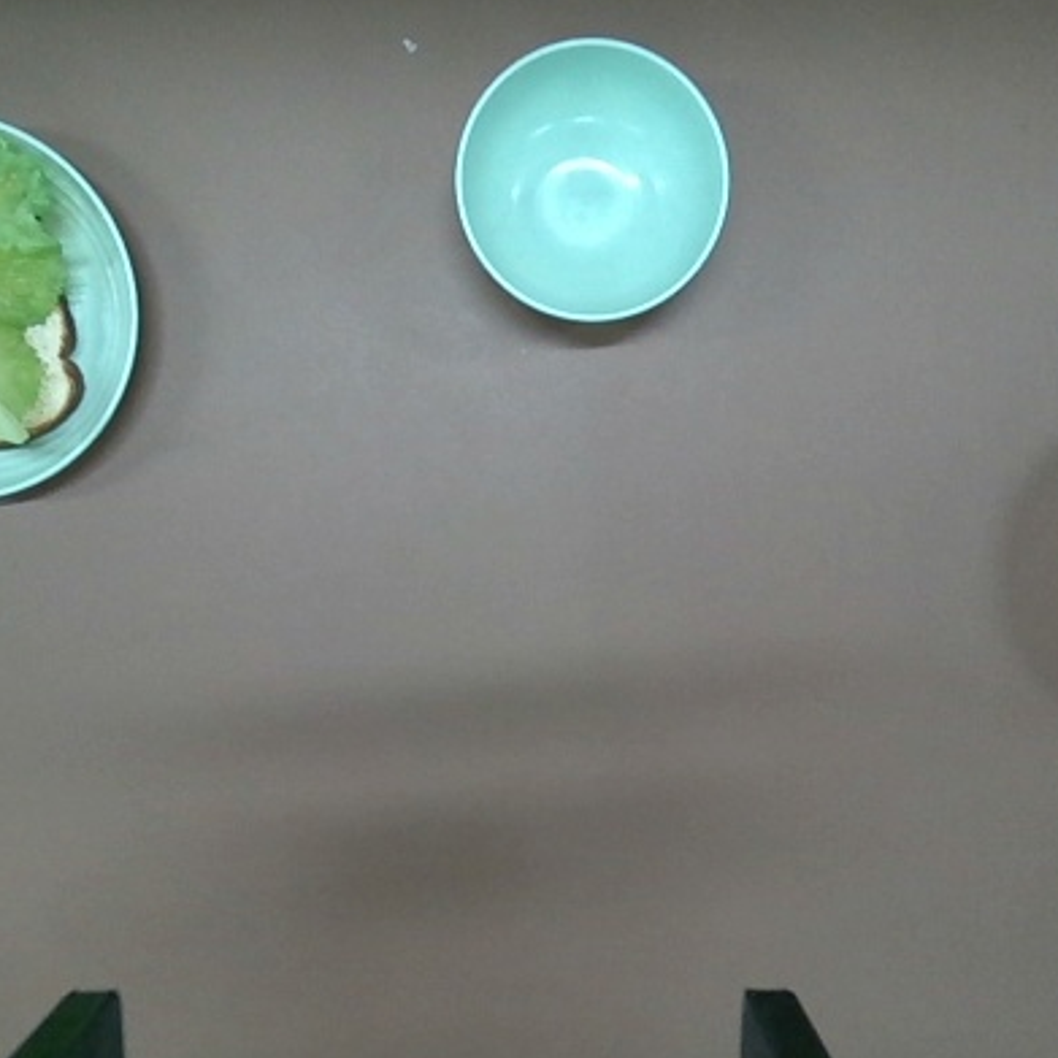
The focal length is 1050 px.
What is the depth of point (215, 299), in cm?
57.0
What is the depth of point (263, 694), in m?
0.60
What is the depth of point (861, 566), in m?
0.59
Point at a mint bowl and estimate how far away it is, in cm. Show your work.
Pixel: (591, 158)
Endpoints: (592, 39), (592, 320)
Span in pixels = 320 - 39 = 281 px
Actual span ≈ 13.7 cm
Distance from the camera = focal length × actual span / span in pixels = 1050 × 13.7 / 281 = 51.2 cm
